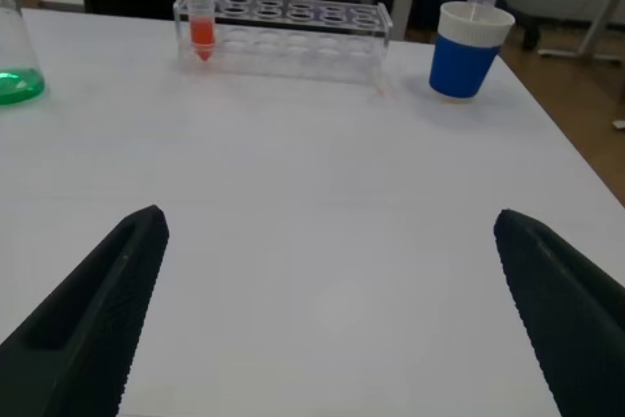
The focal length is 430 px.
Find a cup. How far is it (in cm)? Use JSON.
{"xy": [476, 25], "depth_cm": 42.8}
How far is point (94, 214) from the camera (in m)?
0.317
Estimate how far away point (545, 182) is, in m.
0.394
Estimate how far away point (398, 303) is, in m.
0.280
